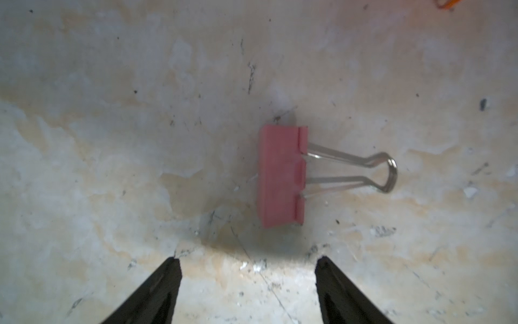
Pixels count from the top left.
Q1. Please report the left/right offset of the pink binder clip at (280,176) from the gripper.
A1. right 1.6 cm

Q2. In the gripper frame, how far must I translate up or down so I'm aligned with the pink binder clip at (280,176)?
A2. up 3.7 cm

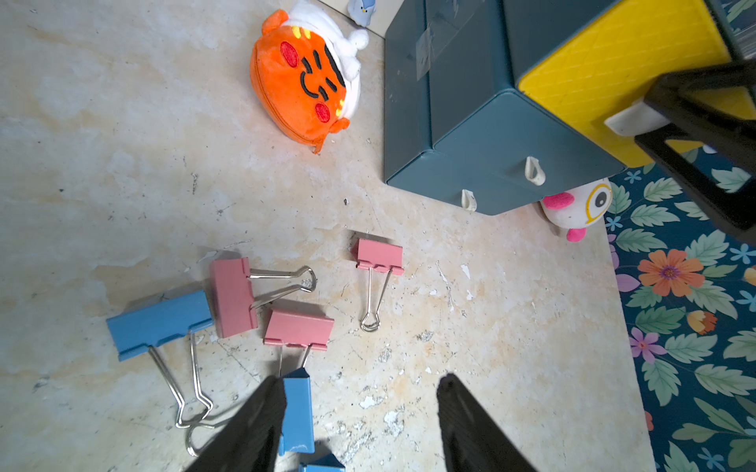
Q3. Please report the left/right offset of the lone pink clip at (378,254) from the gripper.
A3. right 1.1 cm

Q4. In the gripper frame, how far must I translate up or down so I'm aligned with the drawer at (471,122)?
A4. up 7.0 cm

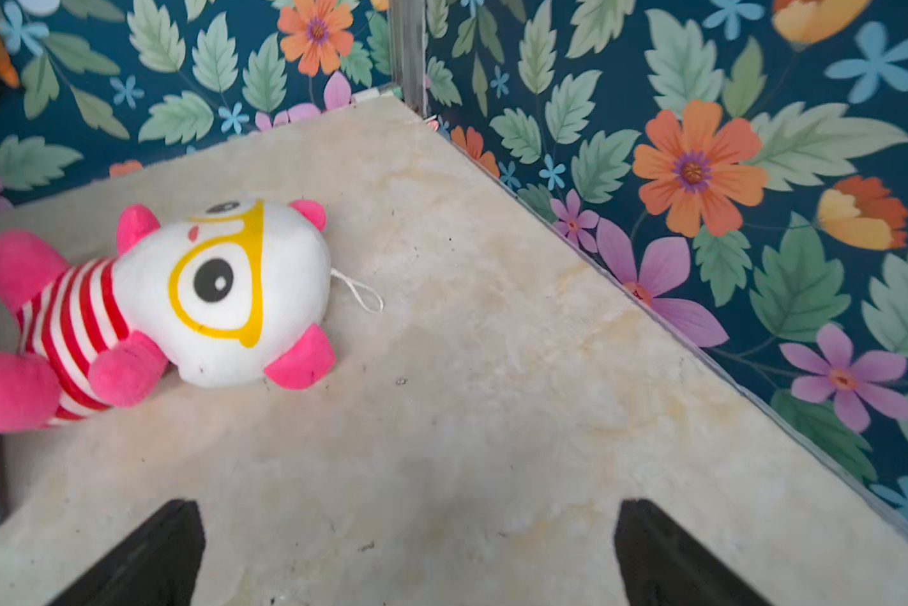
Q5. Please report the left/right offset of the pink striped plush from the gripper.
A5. left 12.5 cm

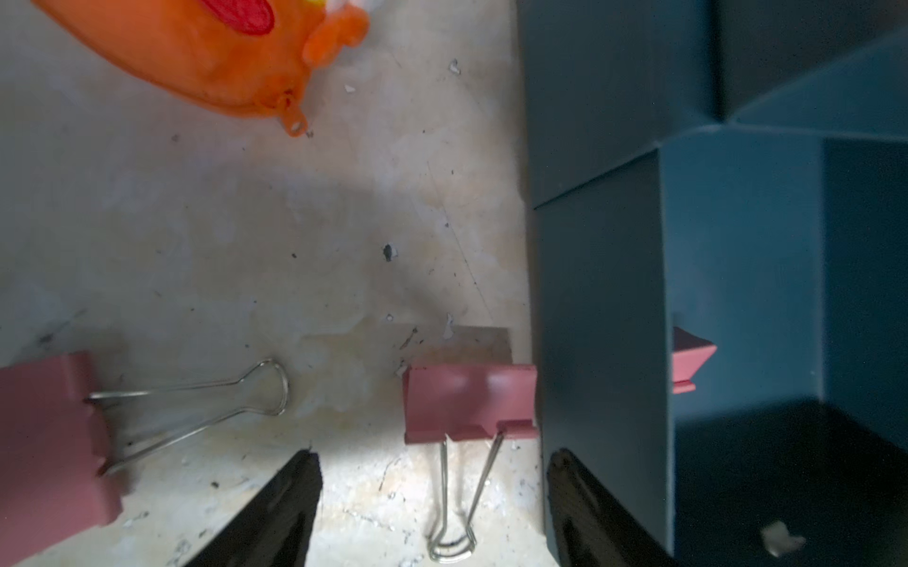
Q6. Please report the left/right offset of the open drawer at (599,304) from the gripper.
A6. right 5.2 cm

